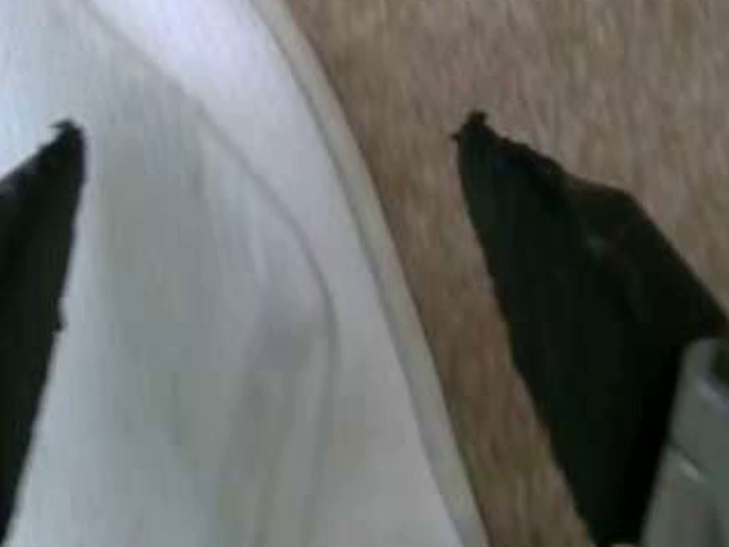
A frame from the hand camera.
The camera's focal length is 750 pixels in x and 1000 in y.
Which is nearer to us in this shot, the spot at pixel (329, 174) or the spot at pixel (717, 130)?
The spot at pixel (329, 174).
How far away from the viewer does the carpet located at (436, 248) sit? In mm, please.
Approx. 172 millimetres.
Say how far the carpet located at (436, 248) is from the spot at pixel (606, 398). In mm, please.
Approx. 79 millimetres.
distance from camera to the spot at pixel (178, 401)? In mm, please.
Approx. 135 millimetres.
